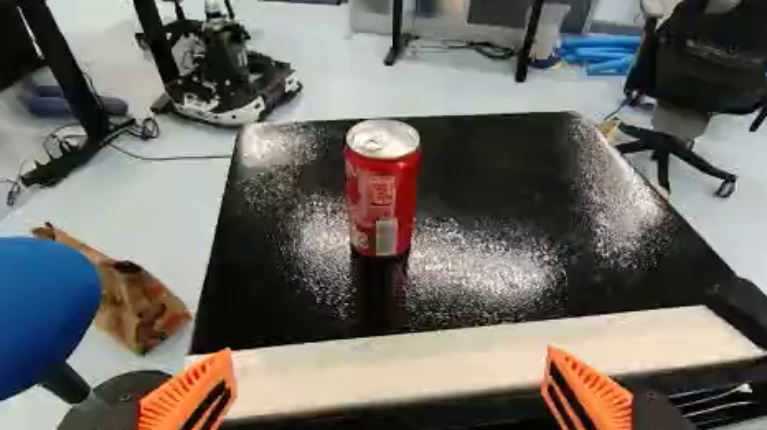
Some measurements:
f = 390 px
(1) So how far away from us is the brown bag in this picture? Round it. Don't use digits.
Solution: one hundred five centimetres
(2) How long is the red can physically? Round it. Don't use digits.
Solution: eleven centimetres
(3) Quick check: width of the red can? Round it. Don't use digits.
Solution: five centimetres
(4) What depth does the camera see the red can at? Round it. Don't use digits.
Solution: twenty-eight centimetres
